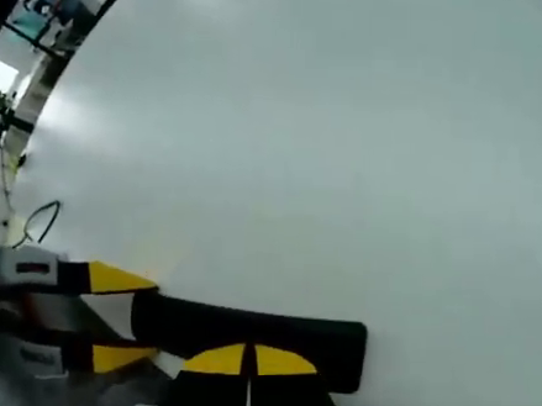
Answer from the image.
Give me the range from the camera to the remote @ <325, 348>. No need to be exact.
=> ~104 mm
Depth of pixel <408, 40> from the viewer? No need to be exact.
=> ~149 mm
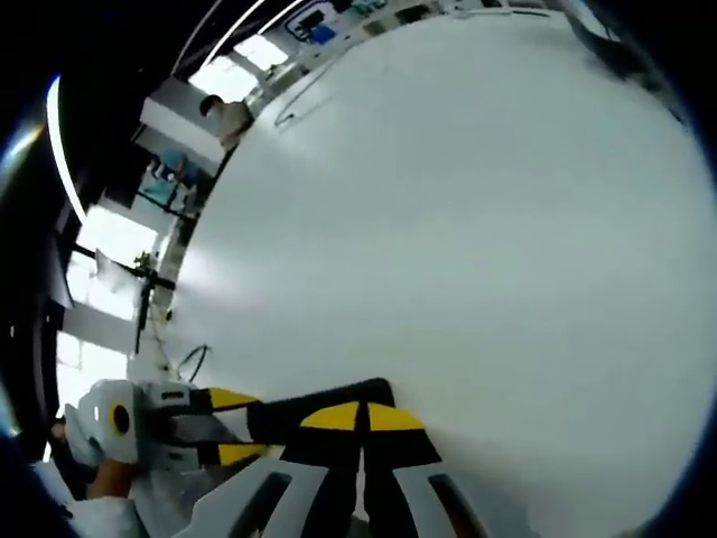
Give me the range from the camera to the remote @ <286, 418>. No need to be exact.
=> ~157 mm
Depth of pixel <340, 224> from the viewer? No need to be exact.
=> ~206 mm
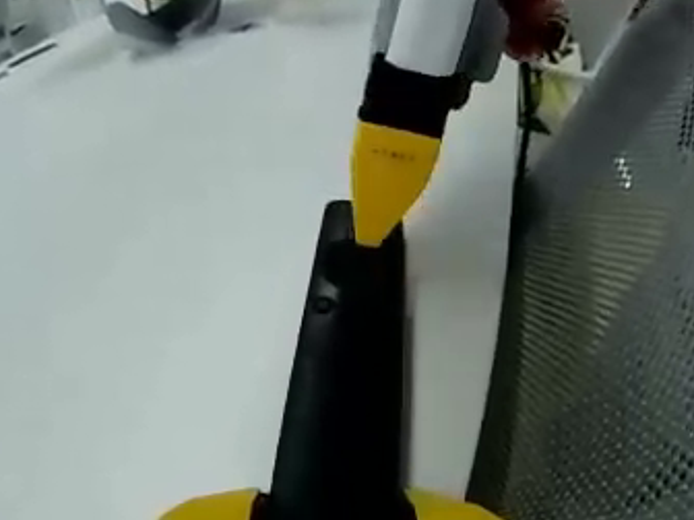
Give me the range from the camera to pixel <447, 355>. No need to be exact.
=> ~163 mm
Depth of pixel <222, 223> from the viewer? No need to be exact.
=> ~225 mm
